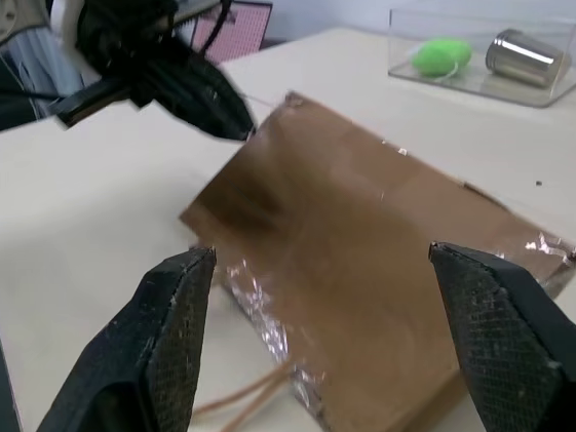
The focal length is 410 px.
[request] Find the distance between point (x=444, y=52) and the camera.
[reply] 0.585 metres
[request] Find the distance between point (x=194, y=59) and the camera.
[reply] 0.219 metres
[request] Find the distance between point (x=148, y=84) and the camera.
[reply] 0.220 metres
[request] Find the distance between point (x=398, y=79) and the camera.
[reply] 0.594 metres
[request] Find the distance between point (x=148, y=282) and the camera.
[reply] 0.076 metres
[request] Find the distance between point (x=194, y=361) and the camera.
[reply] 0.081 metres
